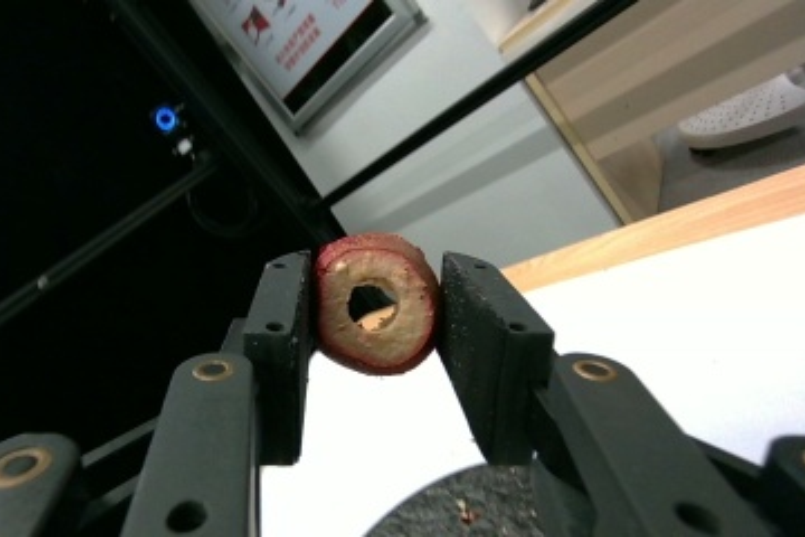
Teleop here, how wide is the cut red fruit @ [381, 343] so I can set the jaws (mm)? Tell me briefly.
25 mm, roughly.
